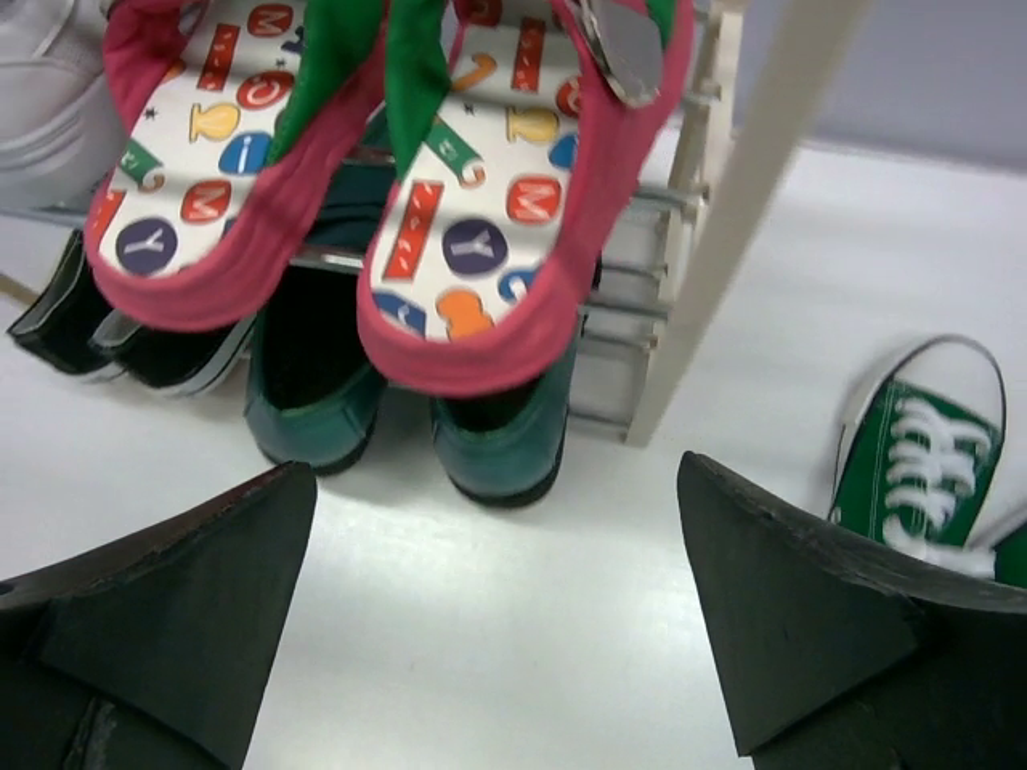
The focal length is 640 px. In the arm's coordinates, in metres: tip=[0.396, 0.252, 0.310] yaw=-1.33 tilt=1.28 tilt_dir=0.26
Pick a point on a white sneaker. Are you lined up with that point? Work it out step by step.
White sneaker: at (61, 132)
Where the gripper would land if lowered vertically: (544, 593)
Error right in the picture ≈ -0.198 m
Error up in the picture ≈ 0.174 m
Picture right, in the arm's axes = (cos(yaw), sin(yaw)) = (cos(-1.33), sin(-1.33)) = (0.238, -0.971)
Picture up, in the arm's axes = (-sin(yaw), cos(yaw)) = (0.971, 0.238)
Move = error right * picture right + error up * picture up = -0.198 * (0.238, -0.971) + 0.174 * (0.971, 0.238) = (0.122, 0.234) m
Target = tip + move = (0.396, 0.252) + (0.122, 0.234) = (0.518, 0.486) m
Length of the move = sqrt(0.122^2 + 0.234^2) = 0.264 m
Lined up (within 0.02 m)? 0.264 >= 0.02, so no
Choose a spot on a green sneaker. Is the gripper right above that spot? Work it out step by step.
Green sneaker: at (921, 440)
Where the gripper would land if lowered vertically: (544, 593)
Error right in the picture ≈ 0.223 m
Error up in the picture ≈ 0.073 m
Picture right, in the arm's axes = (cos(yaw), sin(yaw)) = (cos(-1.33), sin(-1.33)) = (0.238, -0.971)
Picture up, in the arm's axes = (-sin(yaw), cos(yaw)) = (0.971, 0.238)
Move = error right * picture right + error up * picture up = 0.223 * (0.238, -0.971) + 0.073 * (0.971, 0.238) = (0.124, -0.199) m
Target = tip + move = (0.396, 0.252) + (0.124, -0.199) = (0.520, 0.053) m
Length of the move = sqrt(0.124^2 + (-0.199)^2) = 0.234 m
Lined up (within 0.02 m)? 0.234 >= 0.02, so no
